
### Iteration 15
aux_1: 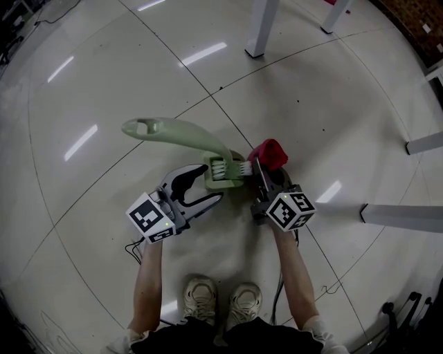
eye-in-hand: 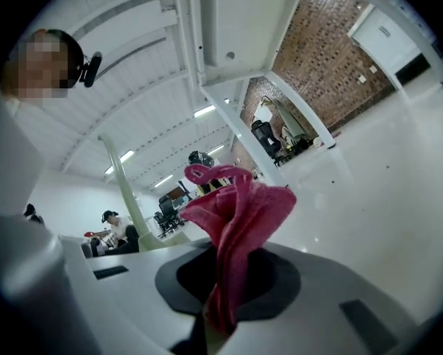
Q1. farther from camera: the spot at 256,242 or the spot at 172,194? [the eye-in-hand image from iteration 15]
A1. The spot at 172,194


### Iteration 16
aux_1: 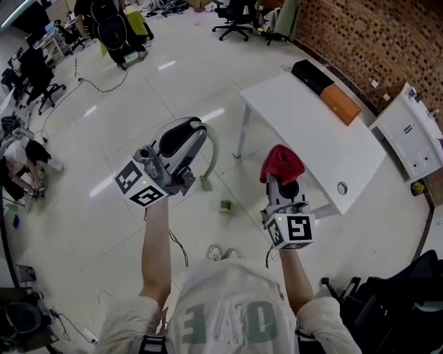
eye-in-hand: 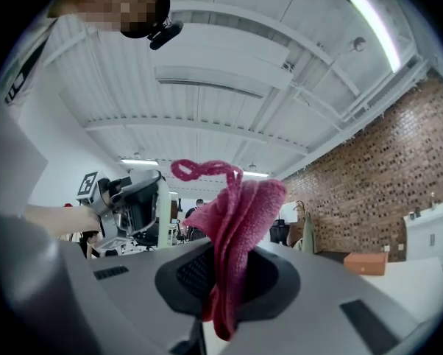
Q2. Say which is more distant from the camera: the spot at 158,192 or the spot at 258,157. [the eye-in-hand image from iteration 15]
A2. The spot at 158,192

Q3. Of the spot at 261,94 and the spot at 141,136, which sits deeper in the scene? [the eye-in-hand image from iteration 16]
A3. The spot at 141,136


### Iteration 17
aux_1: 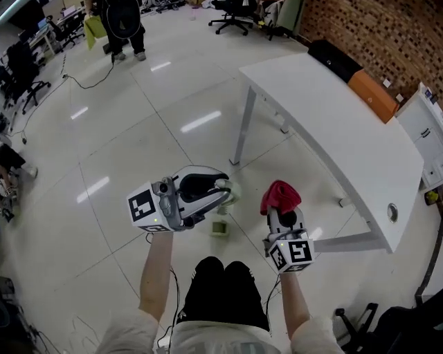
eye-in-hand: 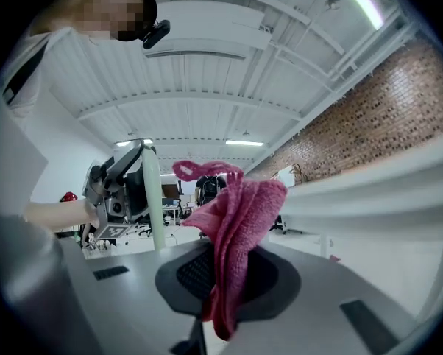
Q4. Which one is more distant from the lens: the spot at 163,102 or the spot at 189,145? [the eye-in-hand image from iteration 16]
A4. The spot at 189,145

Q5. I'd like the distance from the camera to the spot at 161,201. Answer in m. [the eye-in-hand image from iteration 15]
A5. Around 3.47 m

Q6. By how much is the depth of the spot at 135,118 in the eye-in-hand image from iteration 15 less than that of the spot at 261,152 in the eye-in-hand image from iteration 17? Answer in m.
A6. 2.16 m

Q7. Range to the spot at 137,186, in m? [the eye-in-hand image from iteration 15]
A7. Around 5.00 m

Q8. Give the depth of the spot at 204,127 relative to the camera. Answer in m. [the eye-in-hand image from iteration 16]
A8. Around 2.10 m

